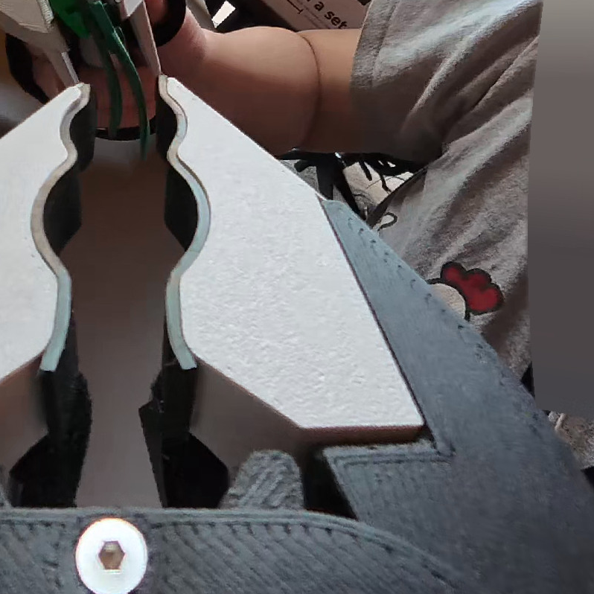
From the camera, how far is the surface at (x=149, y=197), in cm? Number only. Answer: 35.2
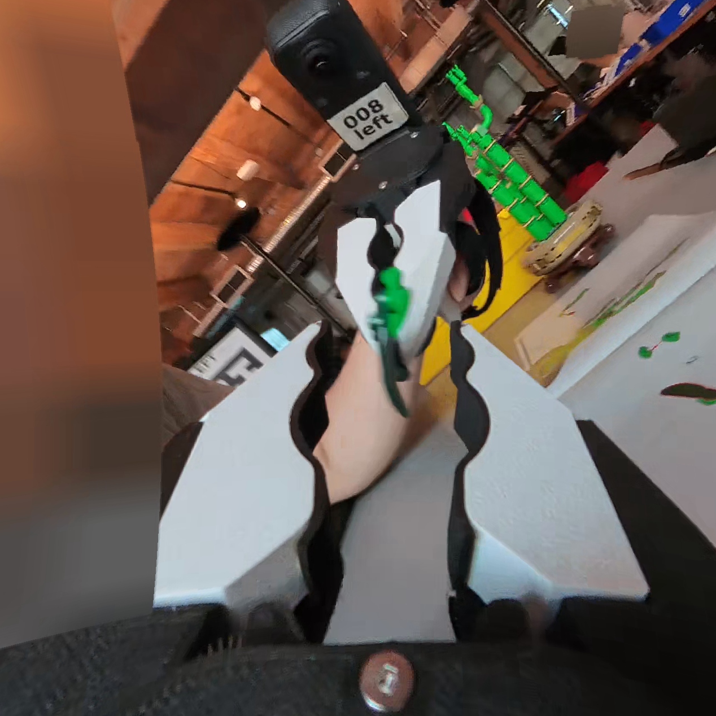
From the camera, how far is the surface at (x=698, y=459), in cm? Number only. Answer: 16.7
